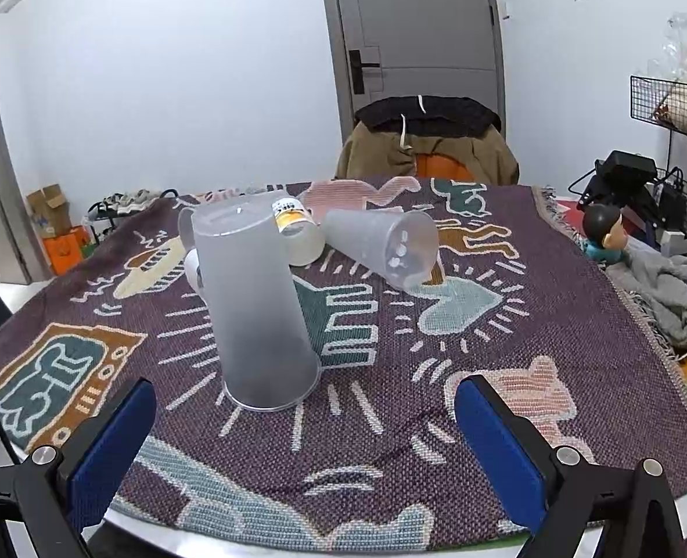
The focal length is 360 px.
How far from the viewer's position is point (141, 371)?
297 millimetres

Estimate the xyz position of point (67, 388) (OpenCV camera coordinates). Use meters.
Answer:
(-0.278, 0.115, 0.274)

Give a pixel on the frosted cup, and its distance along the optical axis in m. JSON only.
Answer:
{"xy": [256, 306], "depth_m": 0.232}

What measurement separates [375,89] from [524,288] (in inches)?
62.23

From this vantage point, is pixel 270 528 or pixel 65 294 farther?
pixel 65 294

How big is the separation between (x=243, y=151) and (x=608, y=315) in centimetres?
190.2

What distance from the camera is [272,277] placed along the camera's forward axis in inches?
9.12

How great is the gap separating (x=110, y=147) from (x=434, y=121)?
1.967 metres

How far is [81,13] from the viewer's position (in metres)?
1.317

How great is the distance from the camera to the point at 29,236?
197.5 cm

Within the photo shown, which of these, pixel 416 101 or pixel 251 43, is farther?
pixel 251 43

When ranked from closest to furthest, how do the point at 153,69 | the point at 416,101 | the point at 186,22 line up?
the point at 416,101, the point at 186,22, the point at 153,69

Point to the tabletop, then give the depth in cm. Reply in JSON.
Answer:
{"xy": [500, 359], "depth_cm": 27.7}

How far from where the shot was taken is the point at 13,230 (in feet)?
6.367

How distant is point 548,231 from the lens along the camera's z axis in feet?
1.584

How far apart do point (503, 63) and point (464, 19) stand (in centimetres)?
29.7

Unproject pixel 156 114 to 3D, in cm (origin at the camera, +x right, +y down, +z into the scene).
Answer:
(-107.0, -97.5, 172.7)

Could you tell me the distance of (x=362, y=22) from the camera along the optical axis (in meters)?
1.441

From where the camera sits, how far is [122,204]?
5.889 feet
